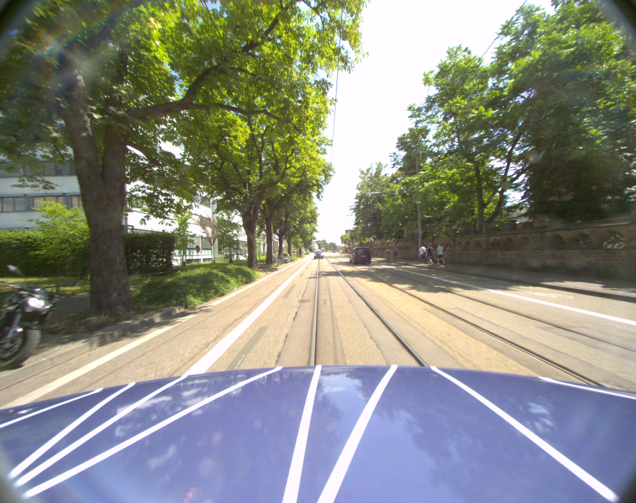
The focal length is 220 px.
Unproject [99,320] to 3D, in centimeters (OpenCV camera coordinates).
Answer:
(-502, 151, 510)

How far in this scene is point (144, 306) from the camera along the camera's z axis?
6.76 metres

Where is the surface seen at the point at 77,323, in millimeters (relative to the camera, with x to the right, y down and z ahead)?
(-6061, 1729, 5598)

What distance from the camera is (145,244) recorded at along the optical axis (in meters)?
14.0

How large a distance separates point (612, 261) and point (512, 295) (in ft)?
14.4

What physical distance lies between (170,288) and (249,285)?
5013mm

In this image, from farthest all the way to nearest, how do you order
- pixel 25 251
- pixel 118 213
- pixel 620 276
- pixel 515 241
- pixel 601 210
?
pixel 601 210, pixel 25 251, pixel 515 241, pixel 620 276, pixel 118 213

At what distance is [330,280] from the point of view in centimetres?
1305

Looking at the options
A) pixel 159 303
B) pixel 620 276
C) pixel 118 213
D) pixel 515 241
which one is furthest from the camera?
pixel 515 241

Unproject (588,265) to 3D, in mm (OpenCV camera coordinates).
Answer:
(10868, 451, 9030)

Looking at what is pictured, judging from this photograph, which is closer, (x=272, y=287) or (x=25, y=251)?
(x=272, y=287)

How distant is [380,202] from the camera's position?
163ft

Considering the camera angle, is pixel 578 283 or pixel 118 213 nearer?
pixel 118 213

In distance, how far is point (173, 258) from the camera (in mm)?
14680

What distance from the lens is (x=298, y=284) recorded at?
1115 cm

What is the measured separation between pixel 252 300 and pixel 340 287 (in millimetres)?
4167

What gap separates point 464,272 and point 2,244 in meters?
28.8

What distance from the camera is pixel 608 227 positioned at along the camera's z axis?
8359 millimetres

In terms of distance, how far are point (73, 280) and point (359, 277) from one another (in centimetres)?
1708

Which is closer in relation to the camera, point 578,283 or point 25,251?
point 578,283

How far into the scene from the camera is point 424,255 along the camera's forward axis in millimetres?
20199

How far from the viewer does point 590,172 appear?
13.6 m

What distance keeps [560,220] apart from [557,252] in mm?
7630
